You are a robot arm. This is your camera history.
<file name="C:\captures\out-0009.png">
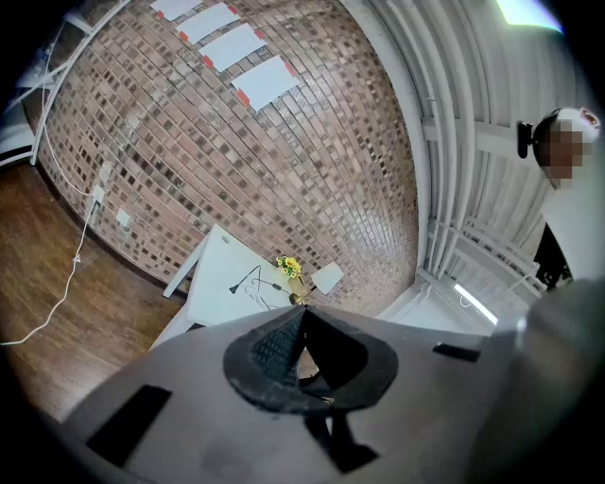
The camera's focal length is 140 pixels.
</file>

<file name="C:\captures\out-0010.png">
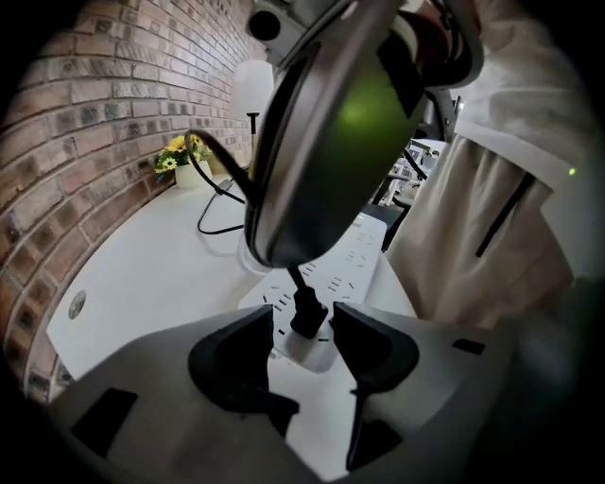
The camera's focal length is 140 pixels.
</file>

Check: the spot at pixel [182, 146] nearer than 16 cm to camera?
No
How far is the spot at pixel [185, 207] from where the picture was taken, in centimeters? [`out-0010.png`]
28.6 cm
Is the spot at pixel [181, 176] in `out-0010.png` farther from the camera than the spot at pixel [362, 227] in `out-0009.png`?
No
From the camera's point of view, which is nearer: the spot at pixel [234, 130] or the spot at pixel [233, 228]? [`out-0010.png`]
The spot at pixel [233, 228]
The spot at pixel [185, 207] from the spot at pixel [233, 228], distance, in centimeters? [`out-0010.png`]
18.9 cm
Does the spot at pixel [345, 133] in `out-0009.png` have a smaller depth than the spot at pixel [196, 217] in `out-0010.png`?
No
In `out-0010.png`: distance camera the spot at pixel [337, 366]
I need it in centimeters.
9.3 cm
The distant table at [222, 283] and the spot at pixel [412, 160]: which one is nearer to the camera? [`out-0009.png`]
The distant table at [222, 283]
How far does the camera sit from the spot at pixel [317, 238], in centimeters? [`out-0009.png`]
114.0 cm
